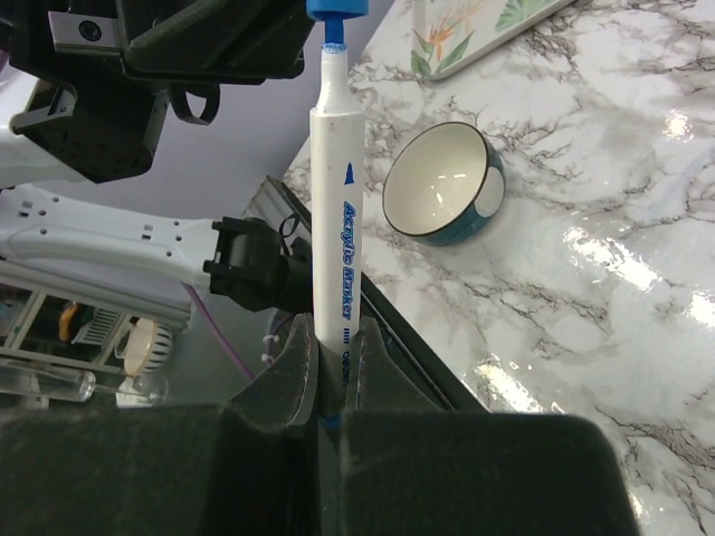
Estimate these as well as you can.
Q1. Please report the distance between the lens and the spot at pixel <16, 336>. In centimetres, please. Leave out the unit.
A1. 204.9

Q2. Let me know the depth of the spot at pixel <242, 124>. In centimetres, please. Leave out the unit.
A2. 68.7

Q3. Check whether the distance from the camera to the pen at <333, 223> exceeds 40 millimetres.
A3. yes

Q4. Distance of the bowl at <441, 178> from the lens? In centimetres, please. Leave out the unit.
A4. 43.8

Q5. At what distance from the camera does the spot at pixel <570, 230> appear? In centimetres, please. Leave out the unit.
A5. 35.3

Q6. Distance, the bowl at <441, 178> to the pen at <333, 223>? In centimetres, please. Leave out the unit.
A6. 35.8

